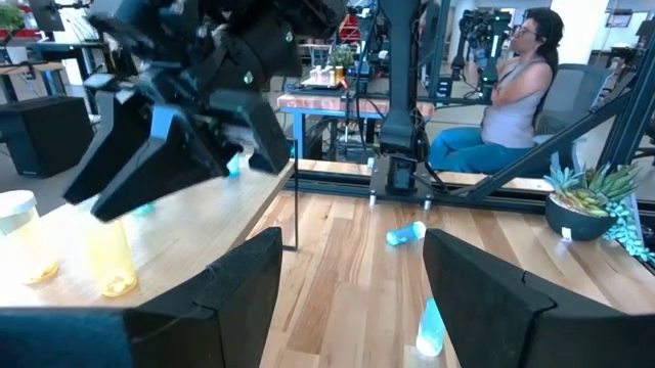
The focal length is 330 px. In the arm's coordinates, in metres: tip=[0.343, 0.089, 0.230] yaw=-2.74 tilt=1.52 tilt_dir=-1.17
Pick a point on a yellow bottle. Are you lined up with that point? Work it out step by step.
Yellow bottle: at (28, 257)
Going straight down, the gripper lands: below the image
Gap right in the image ~ -0.220 m
Gap up in the image ~ 0.098 m
Image right, in the arm's axes = (cos(yaw), sin(yaw)) = (cos(-2.74), sin(-2.74)) = (-0.920, -0.391)
Image up, in the arm's axes = (-sin(yaw), cos(yaw)) = (0.391, -0.920)
Move = gap right * image right + gap up * image up = -0.220 * (-0.920, -0.391) + 0.098 * (0.391, -0.920) = (0.241, -0.004) m
Target = tip + move = (0.343, 0.089) + (0.241, -0.004) = (0.584, 0.085) m
Length of the move = sqrt(0.241**2 + (-0.004)**2) = 0.241 m
Lined up (within 0.02 m)? 0.241 >= 0.02, so no
